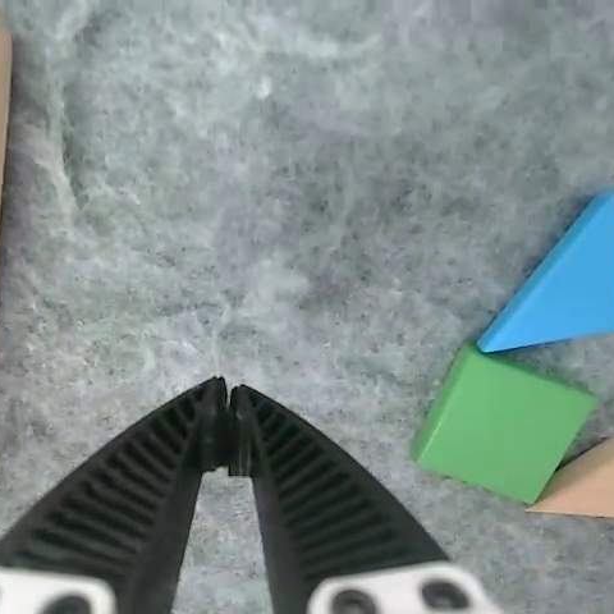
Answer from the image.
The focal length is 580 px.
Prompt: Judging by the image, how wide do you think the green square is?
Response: About 3.7 centimetres, judging by the image.

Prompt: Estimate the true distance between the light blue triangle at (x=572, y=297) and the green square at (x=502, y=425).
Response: approx 3.8 centimetres

